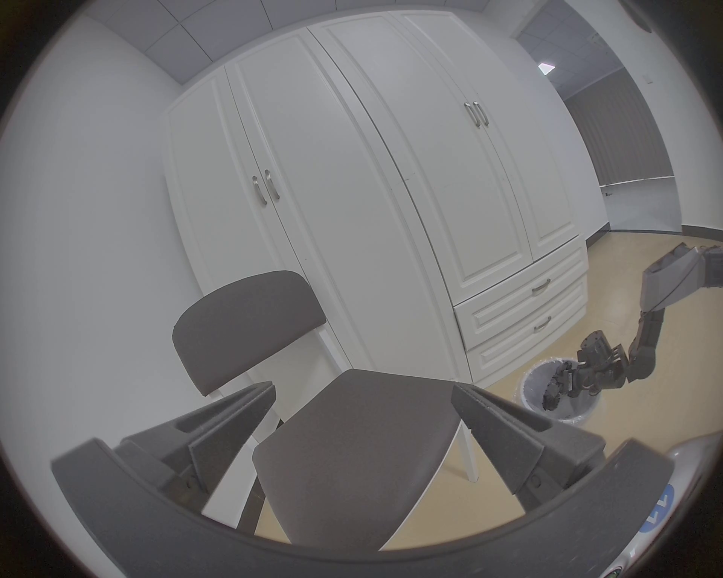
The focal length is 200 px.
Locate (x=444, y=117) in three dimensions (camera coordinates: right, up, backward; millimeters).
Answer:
(290, 598, -505)

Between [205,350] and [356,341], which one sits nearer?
[205,350]

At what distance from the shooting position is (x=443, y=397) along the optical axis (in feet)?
1.042

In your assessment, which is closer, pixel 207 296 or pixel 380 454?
pixel 380 454

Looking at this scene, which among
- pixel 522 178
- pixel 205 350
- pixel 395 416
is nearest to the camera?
pixel 395 416

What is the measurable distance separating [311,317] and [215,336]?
256 mm

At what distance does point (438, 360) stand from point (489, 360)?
9.47 inches

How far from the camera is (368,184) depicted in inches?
21.66

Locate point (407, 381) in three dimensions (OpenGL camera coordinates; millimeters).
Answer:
(103, -205, -405)

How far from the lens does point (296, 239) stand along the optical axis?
0.575 m

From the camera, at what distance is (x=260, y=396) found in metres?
0.078

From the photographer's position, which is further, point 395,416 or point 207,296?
point 207,296

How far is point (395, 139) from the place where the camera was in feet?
1.715

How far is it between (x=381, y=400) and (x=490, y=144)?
34.87 inches

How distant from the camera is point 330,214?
0.565m

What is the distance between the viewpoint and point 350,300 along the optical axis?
615 millimetres

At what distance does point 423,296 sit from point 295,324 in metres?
0.399

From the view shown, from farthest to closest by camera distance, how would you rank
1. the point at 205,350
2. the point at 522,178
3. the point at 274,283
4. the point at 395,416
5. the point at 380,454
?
the point at 522,178 > the point at 274,283 > the point at 205,350 > the point at 395,416 > the point at 380,454

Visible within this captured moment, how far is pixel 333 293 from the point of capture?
1.998ft

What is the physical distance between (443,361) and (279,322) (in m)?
0.575

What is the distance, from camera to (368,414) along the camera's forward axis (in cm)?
35.5

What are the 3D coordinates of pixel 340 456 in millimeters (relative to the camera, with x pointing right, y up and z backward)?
(-35, -290, -273)

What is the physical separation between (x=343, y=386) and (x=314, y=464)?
227 mm
